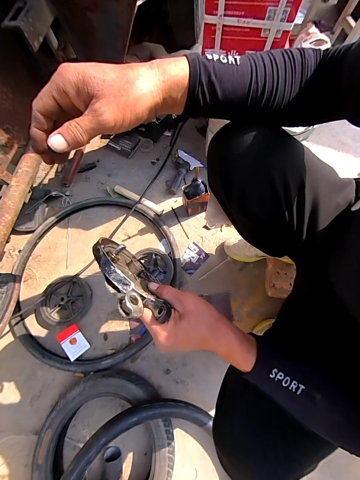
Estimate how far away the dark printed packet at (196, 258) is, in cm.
71.8
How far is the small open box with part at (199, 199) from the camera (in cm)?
69.2
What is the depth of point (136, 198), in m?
0.76
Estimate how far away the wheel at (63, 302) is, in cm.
65.3
